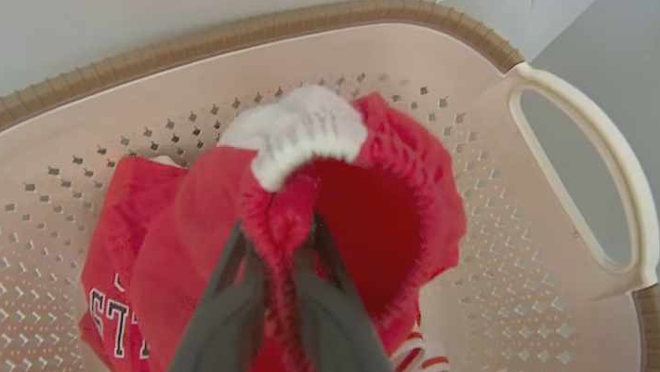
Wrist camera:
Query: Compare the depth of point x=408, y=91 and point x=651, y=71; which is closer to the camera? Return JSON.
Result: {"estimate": "point x=408, y=91"}
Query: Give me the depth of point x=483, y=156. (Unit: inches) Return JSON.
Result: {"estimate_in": 9.3}
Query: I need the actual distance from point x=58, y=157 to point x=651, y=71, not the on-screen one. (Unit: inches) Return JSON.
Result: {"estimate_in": 18.4}
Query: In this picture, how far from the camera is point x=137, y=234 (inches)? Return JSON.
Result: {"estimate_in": 8.0}
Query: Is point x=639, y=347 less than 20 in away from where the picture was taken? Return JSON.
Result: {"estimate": true}
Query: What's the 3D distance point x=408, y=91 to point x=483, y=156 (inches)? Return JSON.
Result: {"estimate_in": 2.0}
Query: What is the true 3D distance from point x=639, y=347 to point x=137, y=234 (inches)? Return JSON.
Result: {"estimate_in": 8.3}
